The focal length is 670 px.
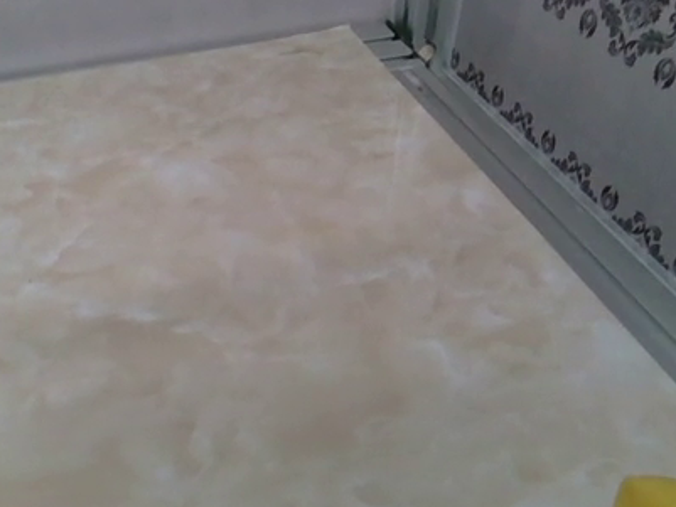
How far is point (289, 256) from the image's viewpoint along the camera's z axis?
0.946 ft

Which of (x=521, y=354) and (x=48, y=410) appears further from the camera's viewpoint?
(x=521, y=354)

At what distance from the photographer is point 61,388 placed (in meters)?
0.229

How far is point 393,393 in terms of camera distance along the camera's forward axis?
0.794 feet

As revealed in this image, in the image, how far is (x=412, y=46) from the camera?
1.644 feet

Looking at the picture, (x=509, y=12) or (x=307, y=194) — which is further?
(x=509, y=12)

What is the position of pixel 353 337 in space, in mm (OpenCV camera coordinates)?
(6, 33, 259)

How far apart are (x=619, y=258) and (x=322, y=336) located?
0.493 ft

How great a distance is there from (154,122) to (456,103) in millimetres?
198

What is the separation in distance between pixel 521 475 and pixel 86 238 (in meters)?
0.200

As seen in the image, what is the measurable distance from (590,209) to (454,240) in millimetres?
87

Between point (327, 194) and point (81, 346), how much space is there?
137 millimetres

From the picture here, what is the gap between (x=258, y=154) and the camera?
1.123ft

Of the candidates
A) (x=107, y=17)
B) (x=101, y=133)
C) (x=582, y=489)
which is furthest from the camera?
(x=107, y=17)

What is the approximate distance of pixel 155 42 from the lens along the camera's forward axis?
1.483 ft

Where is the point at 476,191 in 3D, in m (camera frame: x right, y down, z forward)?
(0.068, -0.031, 0.334)

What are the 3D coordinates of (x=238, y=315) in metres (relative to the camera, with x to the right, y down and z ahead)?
(-0.040, 0.025, 0.261)

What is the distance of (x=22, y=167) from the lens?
31.8cm

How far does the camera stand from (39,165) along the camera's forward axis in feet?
1.050

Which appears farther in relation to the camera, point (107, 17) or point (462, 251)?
point (107, 17)

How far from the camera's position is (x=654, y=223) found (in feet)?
1.135

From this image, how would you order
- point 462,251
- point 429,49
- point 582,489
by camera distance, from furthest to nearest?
point 429,49
point 462,251
point 582,489

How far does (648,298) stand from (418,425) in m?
0.128
